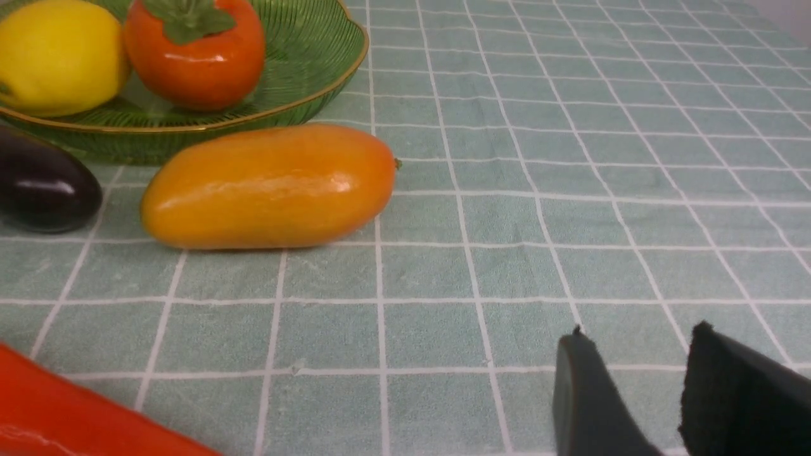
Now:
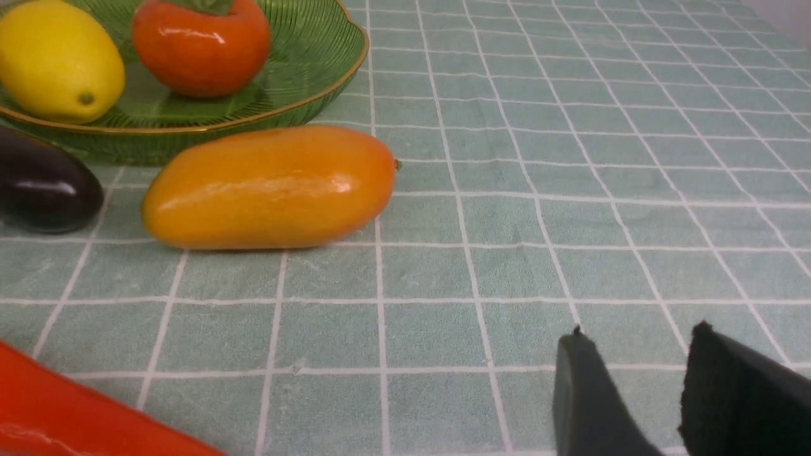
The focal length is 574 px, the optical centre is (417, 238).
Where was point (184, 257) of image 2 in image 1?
[182, 257]
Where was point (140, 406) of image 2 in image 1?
[139, 407]
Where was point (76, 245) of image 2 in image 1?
[75, 245]
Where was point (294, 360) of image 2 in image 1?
[294, 361]
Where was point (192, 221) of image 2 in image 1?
[191, 220]
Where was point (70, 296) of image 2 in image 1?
[68, 296]
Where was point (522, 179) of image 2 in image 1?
[523, 178]
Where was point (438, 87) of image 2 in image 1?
[438, 85]
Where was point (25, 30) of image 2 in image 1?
[23, 28]
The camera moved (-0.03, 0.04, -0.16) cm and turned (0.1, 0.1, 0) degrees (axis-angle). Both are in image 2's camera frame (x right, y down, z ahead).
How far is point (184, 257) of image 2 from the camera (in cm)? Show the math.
Same point in image 1: (182, 257)
Lens distortion: small
Without the rotation = (182, 257) rotated by (-0.1, -0.1, 0) degrees = (181, 258)
Disparity in x = 181 − 184 = -3 px, too small to triangulate
Estimated depth ≈ 28.6 cm
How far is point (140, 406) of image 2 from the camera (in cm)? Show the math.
Same point in image 1: (139, 407)
Lens distortion: small
Without the rotation = (139, 407) rotated by (-0.1, -0.1, 0) degrees = (138, 408)
Disparity in x = 138 − 140 = -2 px, too small to triangulate
Estimated depth ≈ 22.7 cm
